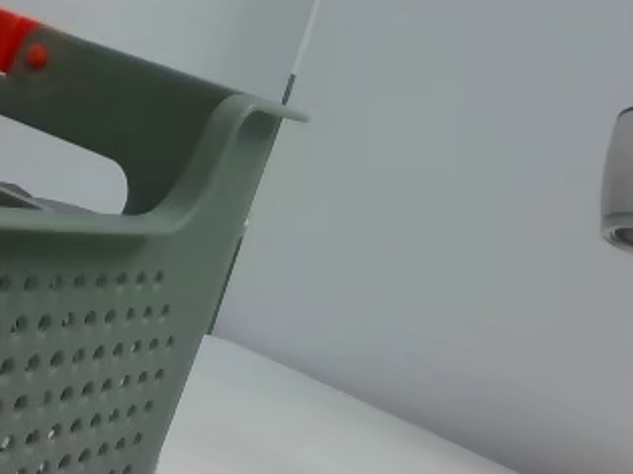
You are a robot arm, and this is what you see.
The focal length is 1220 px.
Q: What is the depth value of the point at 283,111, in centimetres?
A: Looks like 34.4 centimetres.
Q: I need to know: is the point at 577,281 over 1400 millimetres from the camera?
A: no
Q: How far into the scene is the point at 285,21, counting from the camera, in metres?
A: Looks like 0.876 metres.
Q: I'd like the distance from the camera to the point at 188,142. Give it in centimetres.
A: It's roughly 40.4 centimetres from the lens.
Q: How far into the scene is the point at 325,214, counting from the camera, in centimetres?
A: It's about 91.1 centimetres away.
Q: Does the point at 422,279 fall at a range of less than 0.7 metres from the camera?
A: no
